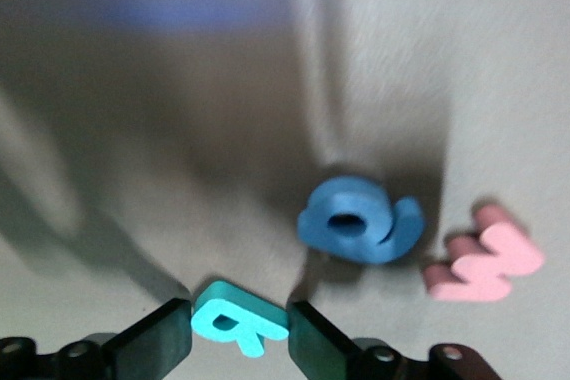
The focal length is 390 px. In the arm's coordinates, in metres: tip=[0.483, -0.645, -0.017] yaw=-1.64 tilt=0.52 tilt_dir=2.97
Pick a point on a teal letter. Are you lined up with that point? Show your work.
Teal letter: pixel (238, 318)
Going straight down, the gripper lands at: (241, 319)
Offset right in the image ≈ 0.002 m
Offset up in the image ≈ 0.024 m
Image right, in the arm's axes = (cos(yaw), sin(yaw)) = (cos(-1.64), sin(-1.64)) = (-0.069, -0.998)
Image up, in the arm's axes = (-sin(yaw), cos(yaw)) = (0.998, -0.069)
Move = offset right × image right + offset up × image up = 0.002 × (-0.069, -0.998) + 0.024 × (0.998, -0.069) = (0.024, -0.004) m
New position = tip + move = (0.483, -0.645) + (0.024, -0.004) = (0.507, -0.649) m
Length of the move = √(0.024² + (-0.004)²) = 0.024 m
Lined up (within 0.02 m)? 0.024 ≥ 0.02, so no
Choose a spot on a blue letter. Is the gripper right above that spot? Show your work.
Blue letter: pixel (360, 222)
Going straight down, the gripper lands at: (241, 319)
Offset right in the image ≈ 0.039 m
Offset up in the image ≈ 0.068 m
Image right, in the arm's axes = (cos(yaw), sin(yaw)) = (cos(-1.64), sin(-1.64)) = (-0.069, -0.998)
Image up, in the arm's axes = (-sin(yaw), cos(yaw)) = (0.998, -0.069)
Move = offset right × image right + offset up × image up = 0.039 × (-0.069, -0.998) + 0.068 × (0.998, -0.069) = (0.065, -0.044) m
New position = tip + move = (0.483, -0.645) + (0.065, -0.044) = (0.548, -0.689) m
Length of the move = √(0.065² + (-0.044)²) = 0.078 m
Lined up (within 0.02 m)? 0.078 ≥ 0.02, so no
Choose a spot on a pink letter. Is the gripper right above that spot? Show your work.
Pink letter: pixel (483, 262)
Going straight down, the gripper lands at: (241, 319)
Offset right in the image ≈ 0.077 m
Offset up in the image ≈ 0.056 m
Image right, in the arm's axes = (cos(yaw), sin(yaw)) = (cos(-1.64), sin(-1.64)) = (-0.069, -0.998)
Image up, in the arm's axes = (-sin(yaw), cos(yaw)) = (0.998, -0.069)
Move = offset right × image right + offset up × image up = 0.077 × (-0.069, -0.998) + 0.056 × (0.998, -0.069) = (0.051, -0.081) m
New position = tip + move = (0.483, -0.645) + (0.051, -0.081) = (0.534, -0.726) m
Length of the move = √(0.051² + (-0.081)²) = 0.096 m
Lined up (within 0.02 m)? 0.096 ≥ 0.02, so no
